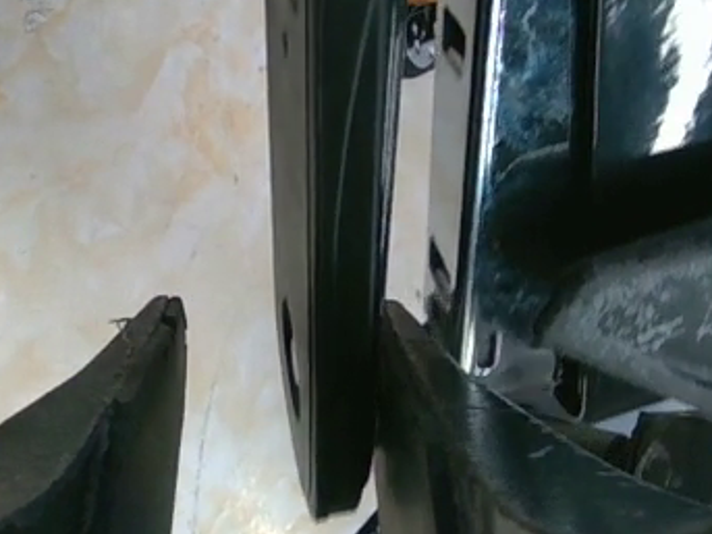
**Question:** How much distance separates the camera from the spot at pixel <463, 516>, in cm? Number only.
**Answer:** 7.8

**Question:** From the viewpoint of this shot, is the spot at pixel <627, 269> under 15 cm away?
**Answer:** yep

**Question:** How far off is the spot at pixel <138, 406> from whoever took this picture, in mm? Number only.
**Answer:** 99

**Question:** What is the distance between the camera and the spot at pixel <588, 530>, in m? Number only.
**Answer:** 0.063

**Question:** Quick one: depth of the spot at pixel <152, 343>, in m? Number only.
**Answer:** 0.119

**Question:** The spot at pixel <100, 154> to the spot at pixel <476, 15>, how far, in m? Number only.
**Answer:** 0.207

